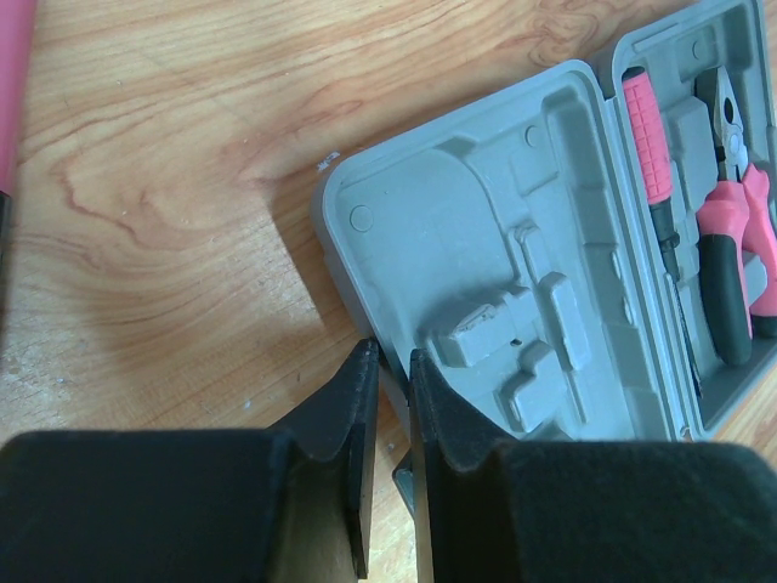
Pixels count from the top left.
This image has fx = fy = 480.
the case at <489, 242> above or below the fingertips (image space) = above
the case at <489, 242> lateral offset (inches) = right: 1.4
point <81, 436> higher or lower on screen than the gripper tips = lower
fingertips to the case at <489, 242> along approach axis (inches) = 1.9
